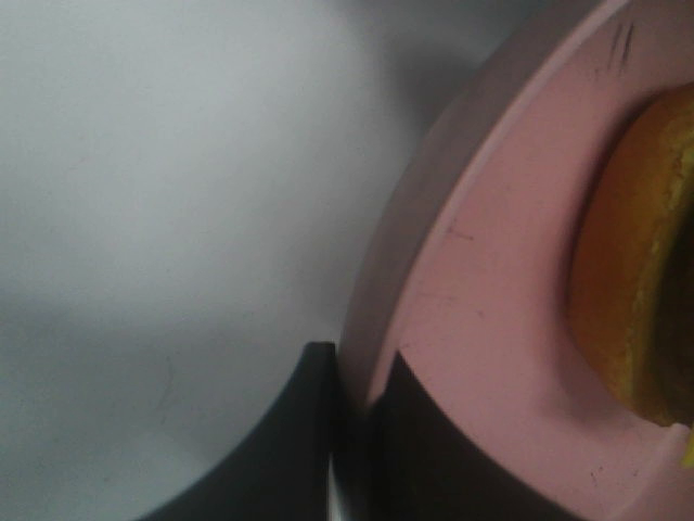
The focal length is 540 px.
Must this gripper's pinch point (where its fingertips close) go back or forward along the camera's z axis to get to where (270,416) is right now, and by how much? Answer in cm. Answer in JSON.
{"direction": "back", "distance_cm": 3.5}

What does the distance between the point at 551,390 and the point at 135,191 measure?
132 mm

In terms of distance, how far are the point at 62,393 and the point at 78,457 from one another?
0.025m

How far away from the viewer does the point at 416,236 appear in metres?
0.086

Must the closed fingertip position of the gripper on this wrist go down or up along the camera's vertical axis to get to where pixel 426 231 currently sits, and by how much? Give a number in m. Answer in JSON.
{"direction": "up", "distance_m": 0.032}

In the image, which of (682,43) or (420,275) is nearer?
(420,275)

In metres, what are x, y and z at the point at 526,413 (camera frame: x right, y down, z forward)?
(0.048, 0.046, 0.145)

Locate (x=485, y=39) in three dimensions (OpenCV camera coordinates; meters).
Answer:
(0.058, -0.084, 0.230)

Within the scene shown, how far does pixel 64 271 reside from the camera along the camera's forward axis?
0.519 feet

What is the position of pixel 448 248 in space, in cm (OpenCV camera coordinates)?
(2.2, 0.2, 11.8)

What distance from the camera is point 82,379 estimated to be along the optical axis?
0.171 meters

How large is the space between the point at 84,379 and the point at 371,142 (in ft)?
0.421

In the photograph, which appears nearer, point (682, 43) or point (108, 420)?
point (682, 43)

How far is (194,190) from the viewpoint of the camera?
0.568ft

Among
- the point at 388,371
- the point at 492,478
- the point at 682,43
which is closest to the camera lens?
the point at 492,478

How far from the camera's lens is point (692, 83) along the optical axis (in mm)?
134

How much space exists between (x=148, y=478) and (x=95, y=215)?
0.323 feet

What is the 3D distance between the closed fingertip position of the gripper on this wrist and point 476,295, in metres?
0.036

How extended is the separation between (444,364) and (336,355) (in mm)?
33

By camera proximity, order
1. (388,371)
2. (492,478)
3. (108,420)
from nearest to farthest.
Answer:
1. (492,478)
2. (388,371)
3. (108,420)

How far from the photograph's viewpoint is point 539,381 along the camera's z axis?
0.477 feet

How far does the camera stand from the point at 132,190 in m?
0.163

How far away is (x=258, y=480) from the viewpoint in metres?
0.068

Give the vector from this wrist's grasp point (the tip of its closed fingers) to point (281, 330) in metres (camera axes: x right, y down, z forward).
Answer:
(-0.026, 0.004, 0.090)

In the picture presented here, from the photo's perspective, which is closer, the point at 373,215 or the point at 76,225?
the point at 76,225

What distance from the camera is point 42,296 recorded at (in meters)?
0.157

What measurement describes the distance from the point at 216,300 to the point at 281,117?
67 millimetres
